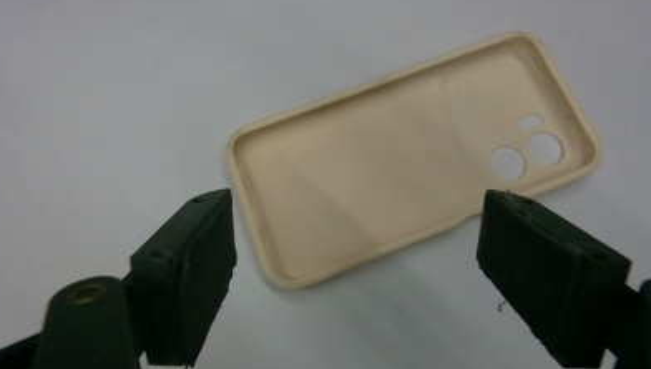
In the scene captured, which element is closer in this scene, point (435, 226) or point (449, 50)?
point (435, 226)

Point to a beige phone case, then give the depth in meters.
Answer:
[406,172], 0.177 meters

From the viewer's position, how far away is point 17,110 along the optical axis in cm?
18.8

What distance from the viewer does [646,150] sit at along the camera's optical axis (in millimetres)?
178

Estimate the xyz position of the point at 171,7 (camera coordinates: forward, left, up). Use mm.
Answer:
(201, 85, 99)

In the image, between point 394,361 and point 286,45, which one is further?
point 286,45

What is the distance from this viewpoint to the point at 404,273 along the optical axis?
167mm

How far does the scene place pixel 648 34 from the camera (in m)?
0.19

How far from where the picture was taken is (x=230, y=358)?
159 mm

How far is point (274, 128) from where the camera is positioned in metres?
0.18

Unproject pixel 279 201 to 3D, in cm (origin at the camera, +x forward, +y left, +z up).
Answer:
(17.5, 2.2, -0.8)

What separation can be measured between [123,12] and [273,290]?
0.17 meters

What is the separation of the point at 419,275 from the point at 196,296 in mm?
118

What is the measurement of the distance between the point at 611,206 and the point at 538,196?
0.04m

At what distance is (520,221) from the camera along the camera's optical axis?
3.20 inches

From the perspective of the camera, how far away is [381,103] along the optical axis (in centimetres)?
18.6

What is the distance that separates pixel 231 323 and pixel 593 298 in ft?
0.46
